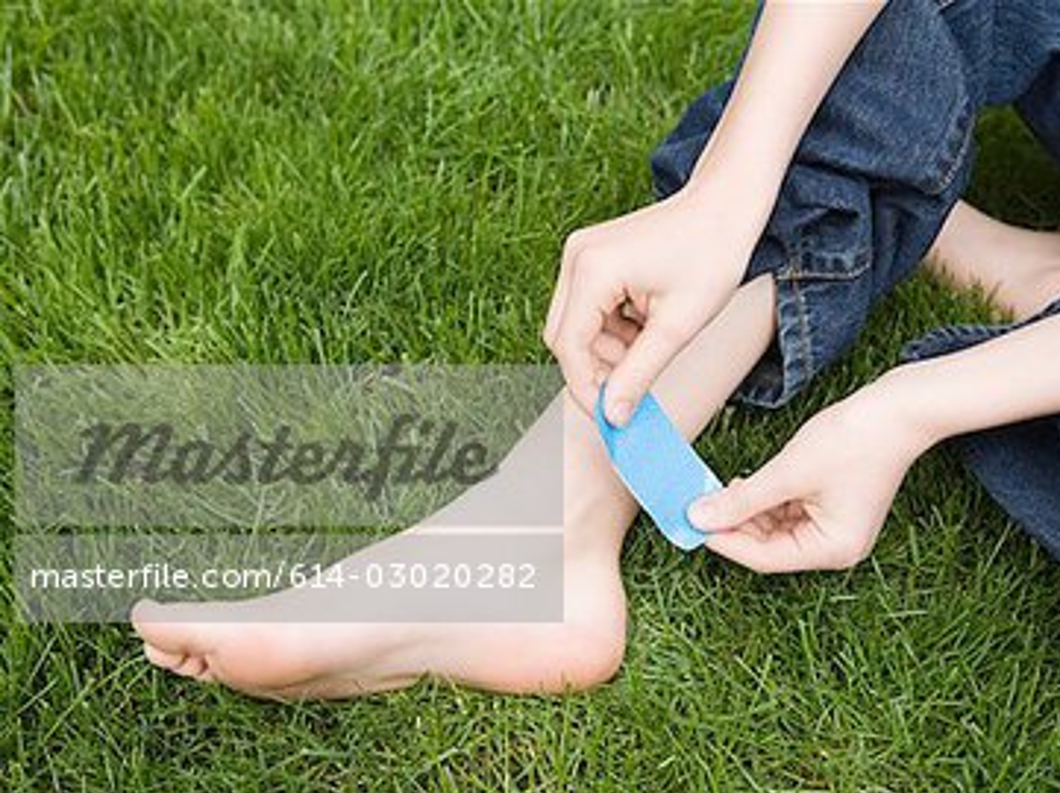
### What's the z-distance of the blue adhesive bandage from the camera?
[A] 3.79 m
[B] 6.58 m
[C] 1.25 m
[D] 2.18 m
[C]

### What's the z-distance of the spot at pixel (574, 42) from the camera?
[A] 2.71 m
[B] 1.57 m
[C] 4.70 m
[B]

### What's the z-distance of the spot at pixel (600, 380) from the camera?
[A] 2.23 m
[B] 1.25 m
[B]

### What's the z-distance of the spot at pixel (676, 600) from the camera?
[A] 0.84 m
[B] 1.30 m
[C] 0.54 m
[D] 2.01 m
[B]

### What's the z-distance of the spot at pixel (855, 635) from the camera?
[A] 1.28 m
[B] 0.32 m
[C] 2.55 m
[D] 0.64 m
[A]

